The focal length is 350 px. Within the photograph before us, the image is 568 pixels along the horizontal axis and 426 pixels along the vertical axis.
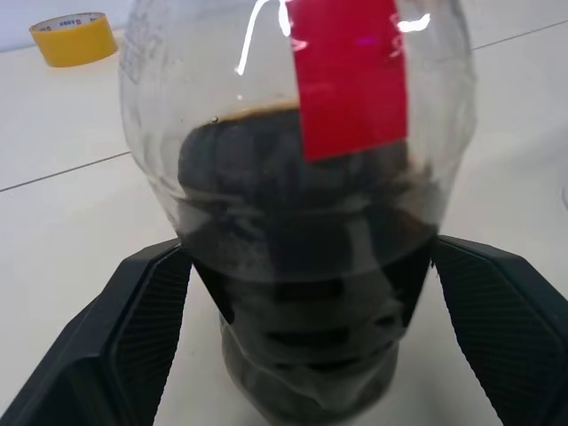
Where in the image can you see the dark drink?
[302,294]

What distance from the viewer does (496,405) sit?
0.235 feet

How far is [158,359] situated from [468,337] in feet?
0.23

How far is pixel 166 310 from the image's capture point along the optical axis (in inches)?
3.02

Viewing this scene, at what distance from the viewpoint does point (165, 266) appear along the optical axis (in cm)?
7.8

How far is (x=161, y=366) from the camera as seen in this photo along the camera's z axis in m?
0.07

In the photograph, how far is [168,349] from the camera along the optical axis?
0.08 m

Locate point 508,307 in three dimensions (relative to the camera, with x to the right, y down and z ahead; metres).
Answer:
(0.044, 0.019, 0.069)

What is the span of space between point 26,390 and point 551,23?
505 millimetres

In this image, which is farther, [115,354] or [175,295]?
[175,295]

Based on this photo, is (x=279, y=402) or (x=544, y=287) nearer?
(x=544, y=287)

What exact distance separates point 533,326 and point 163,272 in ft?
0.24

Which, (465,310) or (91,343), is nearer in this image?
(91,343)

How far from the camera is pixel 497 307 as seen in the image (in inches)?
2.82

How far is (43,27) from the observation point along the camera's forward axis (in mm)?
414

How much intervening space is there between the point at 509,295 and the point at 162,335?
0.07 meters

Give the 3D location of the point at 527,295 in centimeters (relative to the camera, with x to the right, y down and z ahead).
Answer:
(4.5, 1.6, 6.5)

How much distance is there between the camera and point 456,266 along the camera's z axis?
0.09 m
